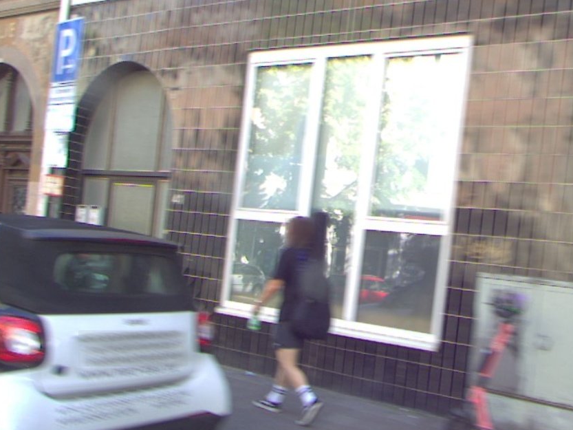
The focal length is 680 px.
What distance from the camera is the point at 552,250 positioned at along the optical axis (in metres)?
5.77

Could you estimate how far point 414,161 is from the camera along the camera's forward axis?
23.0ft

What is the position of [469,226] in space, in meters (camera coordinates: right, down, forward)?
(1.74, 0.09, 6.30)

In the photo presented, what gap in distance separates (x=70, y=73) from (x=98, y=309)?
12.3 ft

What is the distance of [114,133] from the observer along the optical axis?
10423mm

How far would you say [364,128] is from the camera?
24.3ft

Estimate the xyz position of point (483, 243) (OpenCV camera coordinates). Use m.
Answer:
(1.86, 0.25, 6.22)

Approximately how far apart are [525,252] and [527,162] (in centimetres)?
78

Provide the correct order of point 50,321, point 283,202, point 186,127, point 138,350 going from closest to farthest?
point 50,321, point 138,350, point 283,202, point 186,127

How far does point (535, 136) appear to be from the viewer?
6.00 metres

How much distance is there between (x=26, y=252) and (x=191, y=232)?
15.6ft

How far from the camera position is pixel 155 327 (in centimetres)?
428

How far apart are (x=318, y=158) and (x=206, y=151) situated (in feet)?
5.48

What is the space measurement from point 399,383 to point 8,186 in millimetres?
8054

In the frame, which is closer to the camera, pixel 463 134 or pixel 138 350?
pixel 138 350

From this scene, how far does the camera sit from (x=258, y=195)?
8.41m

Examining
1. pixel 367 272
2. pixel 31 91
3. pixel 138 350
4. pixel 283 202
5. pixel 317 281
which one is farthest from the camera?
pixel 31 91

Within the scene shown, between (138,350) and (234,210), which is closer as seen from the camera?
(138,350)

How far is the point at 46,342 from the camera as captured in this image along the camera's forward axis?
12.5 ft

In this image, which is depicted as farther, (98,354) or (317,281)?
(317,281)

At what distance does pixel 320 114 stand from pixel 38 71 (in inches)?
214

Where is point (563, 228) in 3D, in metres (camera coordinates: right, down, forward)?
(2.45, 0.10, 5.75)

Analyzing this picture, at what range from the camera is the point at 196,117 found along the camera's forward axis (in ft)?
29.4
